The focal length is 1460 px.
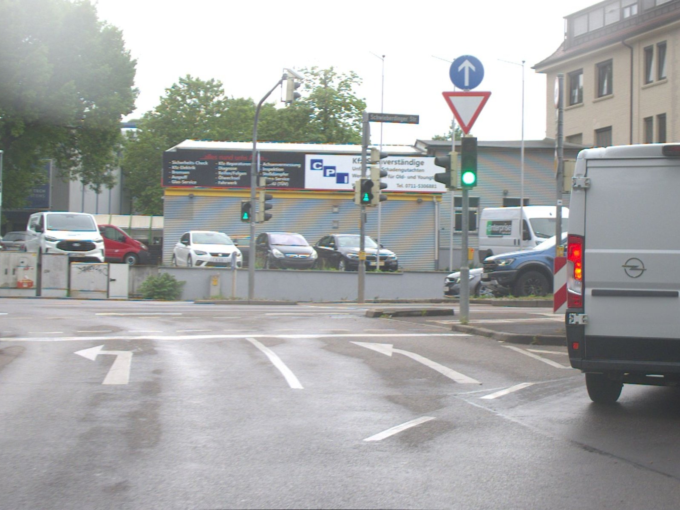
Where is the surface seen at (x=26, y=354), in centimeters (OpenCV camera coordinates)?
(-347, 109, 1607)

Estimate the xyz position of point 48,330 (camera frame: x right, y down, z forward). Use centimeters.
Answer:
(-405, 105, 2021)

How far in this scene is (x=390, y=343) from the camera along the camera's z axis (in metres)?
18.4

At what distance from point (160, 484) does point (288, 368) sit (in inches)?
266

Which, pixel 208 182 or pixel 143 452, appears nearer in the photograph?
pixel 143 452

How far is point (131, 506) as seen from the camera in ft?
25.1

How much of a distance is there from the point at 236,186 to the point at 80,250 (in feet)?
63.0

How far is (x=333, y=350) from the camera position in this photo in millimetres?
17188

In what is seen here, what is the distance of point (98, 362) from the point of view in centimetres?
1513

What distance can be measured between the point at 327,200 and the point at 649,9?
17124 millimetres

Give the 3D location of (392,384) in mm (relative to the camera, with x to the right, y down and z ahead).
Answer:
(495, 1218, 13755)

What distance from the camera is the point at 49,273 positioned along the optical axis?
44.3 meters

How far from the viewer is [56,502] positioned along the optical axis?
7.65 metres

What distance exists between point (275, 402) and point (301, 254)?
35.3 metres

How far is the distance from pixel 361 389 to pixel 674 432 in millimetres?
3095

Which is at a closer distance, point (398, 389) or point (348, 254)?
point (398, 389)

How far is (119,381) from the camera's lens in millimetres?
13301

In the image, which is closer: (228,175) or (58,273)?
(58,273)

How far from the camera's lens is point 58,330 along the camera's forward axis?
20234 millimetres

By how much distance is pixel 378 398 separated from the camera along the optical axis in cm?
1271

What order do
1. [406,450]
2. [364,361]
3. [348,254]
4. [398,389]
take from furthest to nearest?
[348,254], [364,361], [398,389], [406,450]

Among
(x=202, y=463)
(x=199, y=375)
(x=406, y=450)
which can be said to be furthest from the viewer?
(x=199, y=375)

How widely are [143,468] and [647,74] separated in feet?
196
